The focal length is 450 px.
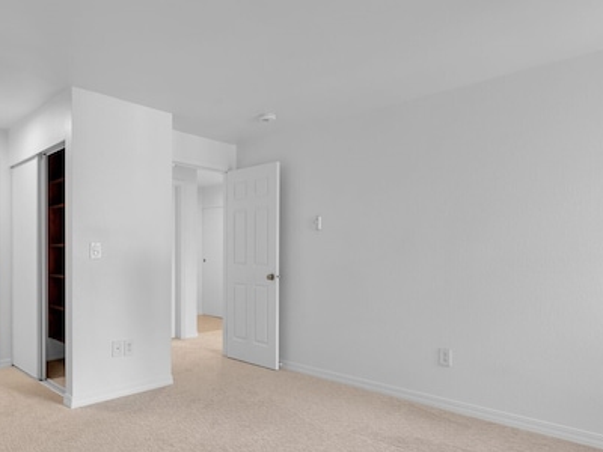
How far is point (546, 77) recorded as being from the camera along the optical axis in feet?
10.1

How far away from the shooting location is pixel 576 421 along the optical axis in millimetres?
2822

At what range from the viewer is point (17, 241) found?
4.12 metres

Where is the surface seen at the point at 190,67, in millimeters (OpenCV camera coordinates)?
(-722, -1018, 2975)

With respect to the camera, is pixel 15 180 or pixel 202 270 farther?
pixel 202 270

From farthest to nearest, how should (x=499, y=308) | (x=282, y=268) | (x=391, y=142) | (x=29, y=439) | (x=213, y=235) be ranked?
(x=213, y=235) > (x=282, y=268) > (x=391, y=142) > (x=499, y=308) > (x=29, y=439)

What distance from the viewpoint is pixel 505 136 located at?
3.21 meters

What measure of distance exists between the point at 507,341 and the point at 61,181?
3.83m

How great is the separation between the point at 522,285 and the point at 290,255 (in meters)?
2.06

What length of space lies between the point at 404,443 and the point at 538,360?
3.43 feet

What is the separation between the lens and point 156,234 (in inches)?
147

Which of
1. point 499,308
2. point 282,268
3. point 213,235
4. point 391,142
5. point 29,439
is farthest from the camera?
point 213,235

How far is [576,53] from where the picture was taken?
9.58 feet

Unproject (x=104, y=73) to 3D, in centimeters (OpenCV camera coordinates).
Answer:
(-131, -101, 303)

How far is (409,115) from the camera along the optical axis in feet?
12.1

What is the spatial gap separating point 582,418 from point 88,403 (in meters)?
3.33

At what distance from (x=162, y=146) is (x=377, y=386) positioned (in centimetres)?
269

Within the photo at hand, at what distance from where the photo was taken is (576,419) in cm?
282

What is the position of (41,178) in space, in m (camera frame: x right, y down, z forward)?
(-2.26, -0.41, 3.85)

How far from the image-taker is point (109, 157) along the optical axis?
3444 millimetres

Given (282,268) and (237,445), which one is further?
(282,268)

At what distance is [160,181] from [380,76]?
1.93 m
